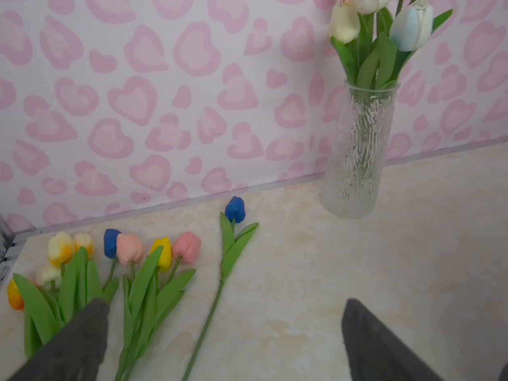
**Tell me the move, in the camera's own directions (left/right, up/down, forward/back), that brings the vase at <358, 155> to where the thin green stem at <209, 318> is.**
left: 8.3 in, down: 7.3 in, back: 2.2 in

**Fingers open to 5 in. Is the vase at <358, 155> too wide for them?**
no

